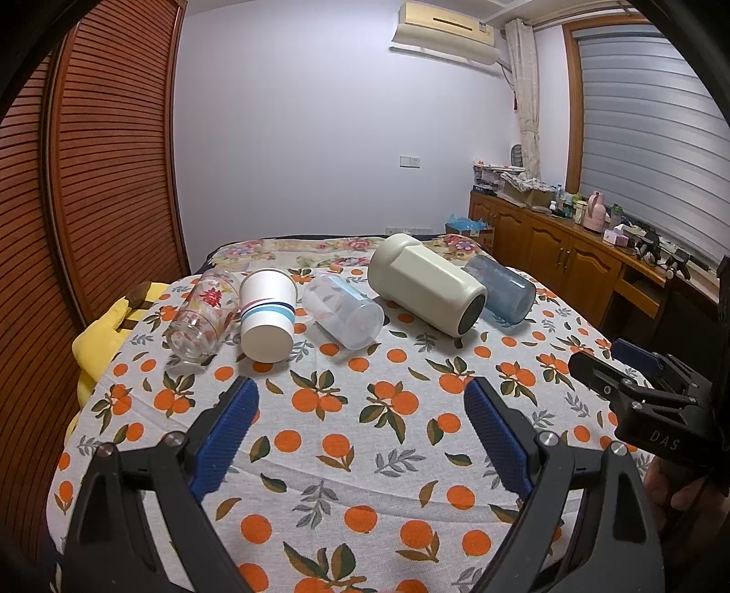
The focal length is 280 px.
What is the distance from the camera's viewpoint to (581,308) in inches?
47.00

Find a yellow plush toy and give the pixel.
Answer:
(98,338)

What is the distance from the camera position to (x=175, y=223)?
3.349 feet

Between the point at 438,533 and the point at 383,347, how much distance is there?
197mm

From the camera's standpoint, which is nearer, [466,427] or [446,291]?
[466,427]

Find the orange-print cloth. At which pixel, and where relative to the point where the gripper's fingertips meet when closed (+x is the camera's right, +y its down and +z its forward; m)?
(365,456), offset (0.002, 0.077, 0.052)

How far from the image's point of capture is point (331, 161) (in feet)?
6.298

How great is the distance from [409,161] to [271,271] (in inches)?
82.16

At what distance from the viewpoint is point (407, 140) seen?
1.916 m

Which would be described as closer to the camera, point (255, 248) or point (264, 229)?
point (255, 248)

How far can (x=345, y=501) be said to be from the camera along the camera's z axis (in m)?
0.150

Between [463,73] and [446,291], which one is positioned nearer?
[446,291]

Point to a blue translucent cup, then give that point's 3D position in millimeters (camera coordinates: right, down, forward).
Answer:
(506,289), at (184, -18, 326)

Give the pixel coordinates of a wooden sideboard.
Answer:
[560,255]

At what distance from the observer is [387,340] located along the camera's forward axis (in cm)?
30.7

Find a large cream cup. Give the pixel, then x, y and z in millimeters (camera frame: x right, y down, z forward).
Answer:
(424,285), at (68, -20, 302)

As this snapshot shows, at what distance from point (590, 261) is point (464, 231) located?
96.7 centimetres

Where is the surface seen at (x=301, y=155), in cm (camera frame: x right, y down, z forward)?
(-45.4, -110.5, 185.7)

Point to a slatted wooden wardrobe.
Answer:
(91,182)

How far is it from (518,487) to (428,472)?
0.129 metres

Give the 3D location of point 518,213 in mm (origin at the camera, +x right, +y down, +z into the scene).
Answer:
(1074, -620, 1649)

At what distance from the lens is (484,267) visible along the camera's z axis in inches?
14.08

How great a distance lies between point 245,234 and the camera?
6.853 ft
